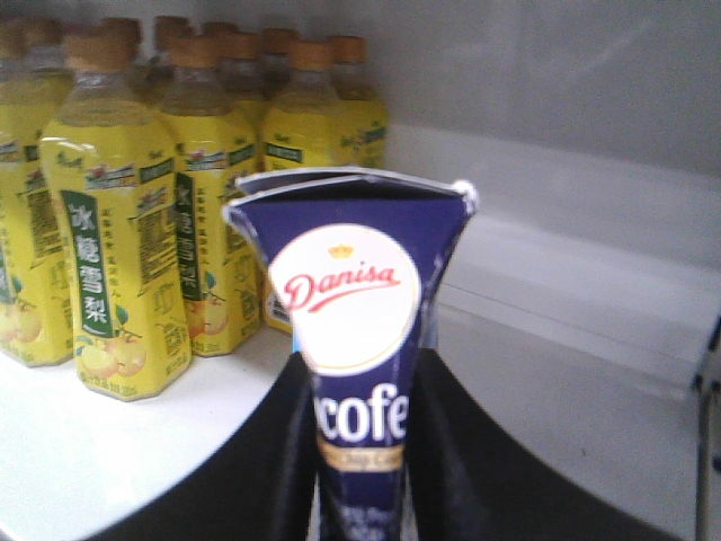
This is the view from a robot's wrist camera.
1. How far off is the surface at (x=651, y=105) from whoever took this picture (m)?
0.370 m
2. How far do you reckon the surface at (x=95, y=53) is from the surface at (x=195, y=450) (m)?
0.223 m
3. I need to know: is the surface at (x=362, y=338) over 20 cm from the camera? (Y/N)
N
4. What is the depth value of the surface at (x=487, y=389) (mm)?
394 mm
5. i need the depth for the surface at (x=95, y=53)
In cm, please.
28.7 cm
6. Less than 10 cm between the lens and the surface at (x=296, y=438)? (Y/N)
Y
